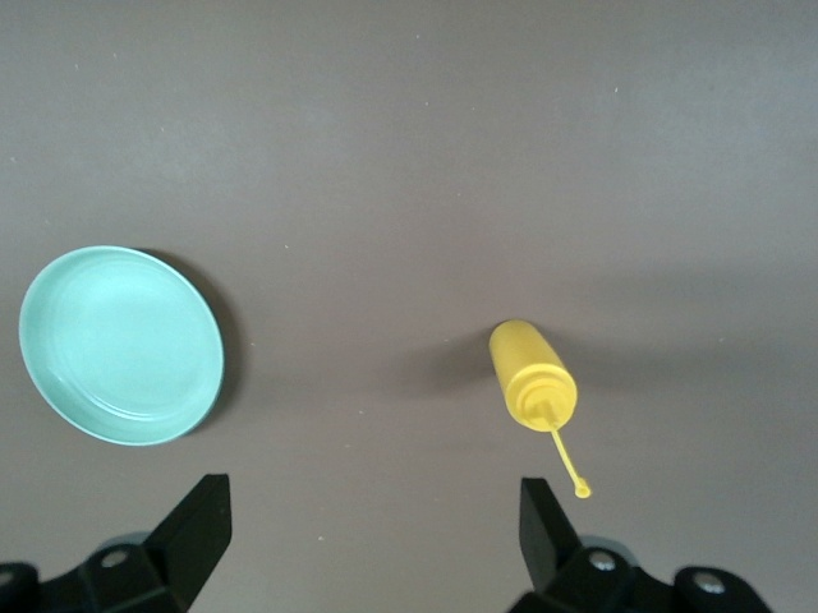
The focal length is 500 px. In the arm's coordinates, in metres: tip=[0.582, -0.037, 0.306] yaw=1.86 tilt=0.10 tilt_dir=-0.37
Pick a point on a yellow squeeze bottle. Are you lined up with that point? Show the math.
Yellow squeeze bottle: pixel (538, 386)
Going straight down, the gripper lands at: (417, 308)
Error right in the picture: about 0.084 m
Error up in the picture: about -0.025 m
Picture right, in the arm's axes = (cos(yaw), sin(yaw)) = (cos(1.86), sin(1.86)) = (-0.285, 0.958)
Picture up, in the arm's axes = (-sin(yaw), cos(yaw)) = (-0.958, -0.285)
Move = error right * picture right + error up * picture up = 0.084 * (-0.285, 0.958) + (-0.025) * (-0.958, -0.285) = (0.000, 0.088) m
New position = tip + move = (0.582, -0.037) + (0.000, 0.088) = (0.582, 0.051) m
Length of the move = sqrt(0.000^2 + 0.088^2) = 0.088 m
Lined up (within 0.02 m)? 0.088 >= 0.02, so no
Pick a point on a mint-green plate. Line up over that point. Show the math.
Mint-green plate: pixel (120, 341)
Going straight down, the gripper lands at: (417, 308)
Error right in the picture: about -0.294 m
Error up in the picture: about -0.032 m
Picture right, in the arm's axes = (cos(yaw), sin(yaw)) = (cos(1.86), sin(1.86)) = (-0.285, 0.958)
Picture up, in the arm's axes = (-sin(yaw), cos(yaw)) = (-0.958, -0.285)
Move = error right * picture right + error up * picture up = -0.294 * (-0.285, 0.958) + (-0.032) * (-0.958, -0.285) = (0.114, -0.273) m
New position = tip + move = (0.582, -0.037) + (0.114, -0.273) = (0.696, -0.310) m
Length of the move = sqrt(0.114^2 + (-0.273)^2) = 0.296 m
Lined up to begin with (within 0.02 m)? 0.296 >= 0.02, so no
